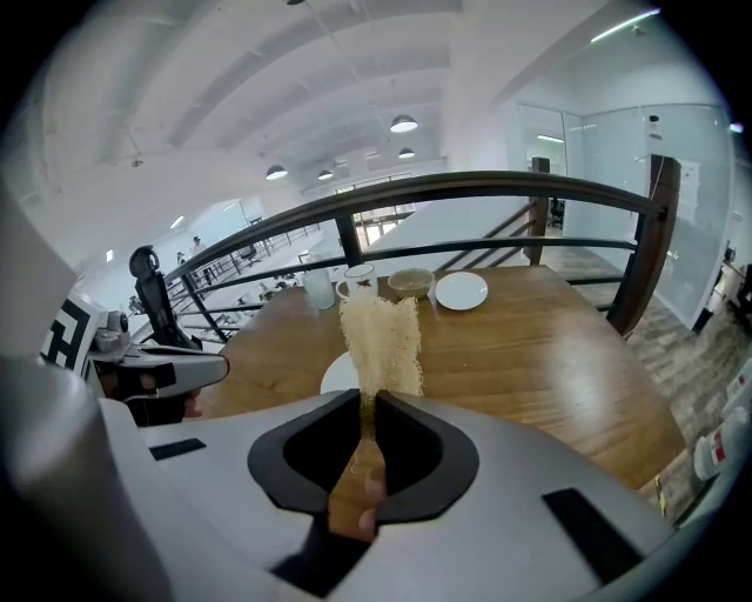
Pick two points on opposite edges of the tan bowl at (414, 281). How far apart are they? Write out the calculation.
True size ≈ 11.1 cm
Opposite edges: (388, 283), (431, 283)
Apparent size = 431 − 388 = 43 px
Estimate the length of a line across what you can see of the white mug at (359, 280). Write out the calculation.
True size ≈ 10.1 cm
Opposite edges: (337, 282), (377, 279)
Apparent size = √((377 − 337)² + (282 − 279)²) = 40 px
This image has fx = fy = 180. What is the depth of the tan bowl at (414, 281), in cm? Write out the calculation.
Depth = focal length × true size ÷ apparent size = 180 × 11.1 ÷ 43 = 46.5 cm
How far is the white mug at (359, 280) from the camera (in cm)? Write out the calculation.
Depth = focal length × true size ÷ apparent size = 180 × 10.1 ÷ 40 = 45.5 cm
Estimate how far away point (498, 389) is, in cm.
21.4
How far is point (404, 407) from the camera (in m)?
0.079
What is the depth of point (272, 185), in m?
3.765
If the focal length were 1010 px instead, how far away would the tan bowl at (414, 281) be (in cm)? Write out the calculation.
Depth = focal length × true size ÷ apparent size = 1010 × 11.1 ÷ 43 = 260.7 cm
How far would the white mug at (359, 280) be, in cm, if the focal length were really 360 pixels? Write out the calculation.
Depth = focal length × true size ÷ apparent size = 360 × 10.1 ÷ 40 = 90.9 cm
